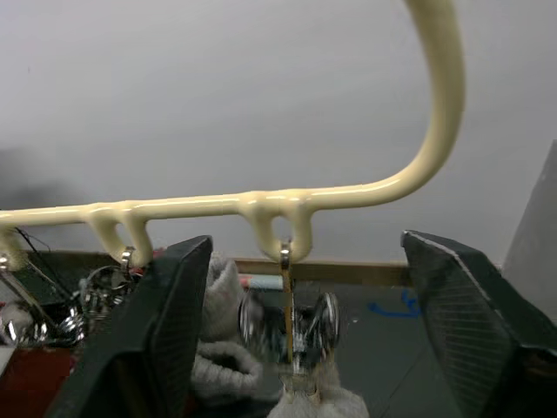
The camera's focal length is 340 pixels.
Prompt: please estimate depth for the surface at (484, 344)
A) 0.7 centimetres B) 1.5 centimetres C) 3.2 centimetres D) 6.6 centimetres
Response: D

Prompt: Find the real distance, not the image one, between the surface at (482, 334) and the surface at (484, 344). Report lengths in centimeters.
Response: 0.2 centimetres.

Prompt: The surface at (471, 353) is how far from the camera?
A) 4.7 centimetres B) 7.0 centimetres
Response: B

Prompt: Estimate depth: the surface at (482, 334).
A) 6.6 centimetres B) 3.1 centimetres C) 1.4 centimetres
Response: A

Prompt: The surface at (264, 221) — depth?
A) 11.5 centimetres B) 5.9 centimetres
Response: A

Prompt: depth from camera for the surface at (440, 39)
A) 7.4 centimetres B) 1.6 centimetres C) 3.4 centimetres D) 0.8 centimetres
Response: A

Prompt: From where this photo was taken, how far away is the surface at (162, 324)?
A) 4.4 centimetres B) 3.0 centimetres C) 6.3 centimetres D) 2.1 centimetres
Response: C

